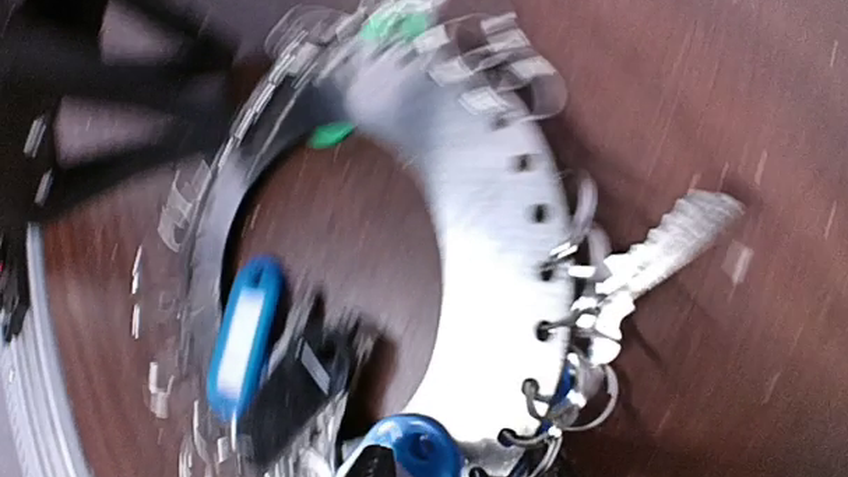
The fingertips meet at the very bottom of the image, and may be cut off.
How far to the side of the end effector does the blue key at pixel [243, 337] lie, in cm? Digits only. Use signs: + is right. -6.4
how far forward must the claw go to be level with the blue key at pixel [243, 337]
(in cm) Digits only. 4.0
